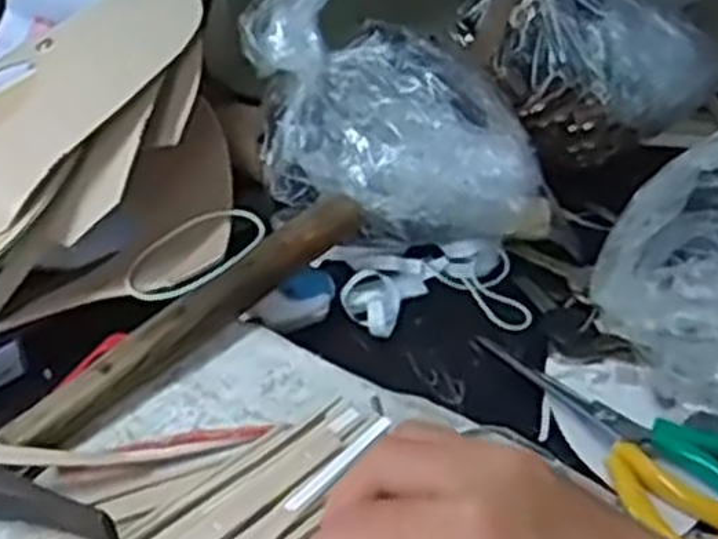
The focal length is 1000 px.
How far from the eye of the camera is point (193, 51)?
19.62 inches

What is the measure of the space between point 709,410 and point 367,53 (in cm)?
25.0

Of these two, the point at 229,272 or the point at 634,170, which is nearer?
the point at 229,272

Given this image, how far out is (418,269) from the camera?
1.786ft

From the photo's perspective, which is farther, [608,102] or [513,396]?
[608,102]

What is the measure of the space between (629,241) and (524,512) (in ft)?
0.670

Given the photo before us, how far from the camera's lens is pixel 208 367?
0.463m

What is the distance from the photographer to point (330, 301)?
519mm

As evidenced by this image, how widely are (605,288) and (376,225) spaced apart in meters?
0.121

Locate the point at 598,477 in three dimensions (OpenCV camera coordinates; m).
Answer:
(0.104, 0.089, 0.445)

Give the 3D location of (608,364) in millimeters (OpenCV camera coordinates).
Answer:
(125, 47, 510)

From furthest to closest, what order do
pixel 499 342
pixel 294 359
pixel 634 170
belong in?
pixel 634 170, pixel 499 342, pixel 294 359

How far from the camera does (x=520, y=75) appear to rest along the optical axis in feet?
1.911

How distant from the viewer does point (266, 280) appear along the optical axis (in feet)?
1.616

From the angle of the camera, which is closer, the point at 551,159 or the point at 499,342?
the point at 499,342

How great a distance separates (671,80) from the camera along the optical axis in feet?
1.935

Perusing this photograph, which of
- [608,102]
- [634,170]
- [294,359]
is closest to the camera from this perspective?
[294,359]

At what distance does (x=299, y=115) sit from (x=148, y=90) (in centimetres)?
9.1

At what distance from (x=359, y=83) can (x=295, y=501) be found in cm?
24.2

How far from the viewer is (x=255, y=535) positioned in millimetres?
368

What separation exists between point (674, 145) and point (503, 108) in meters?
0.170

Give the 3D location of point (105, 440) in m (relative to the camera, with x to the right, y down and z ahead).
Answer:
(-0.108, 0.072, 0.431)

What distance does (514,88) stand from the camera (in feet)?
1.908
